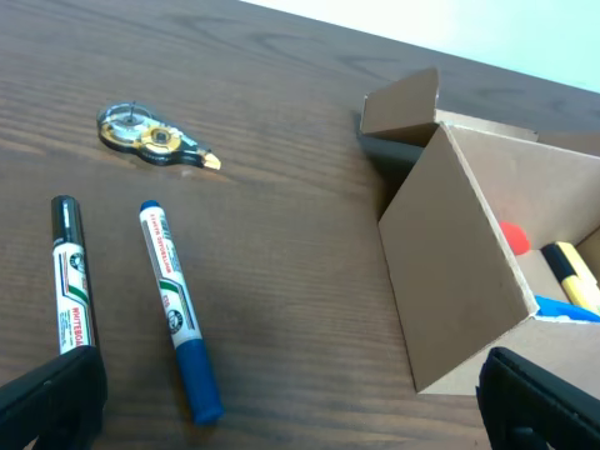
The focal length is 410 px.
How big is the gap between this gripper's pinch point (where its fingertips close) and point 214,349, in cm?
13.8

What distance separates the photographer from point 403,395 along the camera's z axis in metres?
0.236

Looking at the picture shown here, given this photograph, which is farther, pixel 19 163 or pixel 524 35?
pixel 524 35

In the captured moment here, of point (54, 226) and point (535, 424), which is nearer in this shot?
point (535, 424)

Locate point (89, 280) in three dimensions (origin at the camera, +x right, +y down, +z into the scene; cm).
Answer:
(-12.0, 3.2, 22.6)

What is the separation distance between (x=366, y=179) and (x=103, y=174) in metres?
0.212

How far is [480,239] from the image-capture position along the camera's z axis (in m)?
0.202

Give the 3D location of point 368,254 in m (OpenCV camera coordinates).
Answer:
(0.050, 0.022, 0.301)

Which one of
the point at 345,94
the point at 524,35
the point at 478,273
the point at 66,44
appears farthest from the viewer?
the point at 524,35

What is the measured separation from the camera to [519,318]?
0.565 feet

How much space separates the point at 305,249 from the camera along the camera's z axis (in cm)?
28.7

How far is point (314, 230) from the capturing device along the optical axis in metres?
0.301

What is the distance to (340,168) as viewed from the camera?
1.176ft

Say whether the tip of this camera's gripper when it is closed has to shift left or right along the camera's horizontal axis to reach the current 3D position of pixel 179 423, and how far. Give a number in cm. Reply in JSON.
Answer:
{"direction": "left", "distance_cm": 5.5}

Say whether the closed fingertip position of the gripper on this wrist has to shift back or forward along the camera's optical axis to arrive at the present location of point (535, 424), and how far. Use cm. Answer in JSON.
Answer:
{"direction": "back", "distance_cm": 1.9}

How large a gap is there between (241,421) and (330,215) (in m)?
0.165

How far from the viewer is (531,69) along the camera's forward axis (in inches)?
25.46

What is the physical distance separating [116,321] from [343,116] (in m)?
0.294

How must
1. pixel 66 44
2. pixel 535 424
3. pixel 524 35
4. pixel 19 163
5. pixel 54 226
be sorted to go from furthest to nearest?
pixel 524 35 > pixel 66 44 > pixel 19 163 > pixel 54 226 > pixel 535 424

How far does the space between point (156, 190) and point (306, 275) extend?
0.396 feet

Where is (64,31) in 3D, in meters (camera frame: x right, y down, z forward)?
(-0.225, -0.184, 0.378)

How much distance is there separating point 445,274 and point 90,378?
0.617 feet

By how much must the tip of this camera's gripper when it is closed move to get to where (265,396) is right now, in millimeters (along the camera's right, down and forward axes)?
(-15, 57, 118)

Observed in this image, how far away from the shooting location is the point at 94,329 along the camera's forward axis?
21.0cm

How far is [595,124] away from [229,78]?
535mm

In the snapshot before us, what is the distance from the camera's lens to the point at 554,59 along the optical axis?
2.089ft
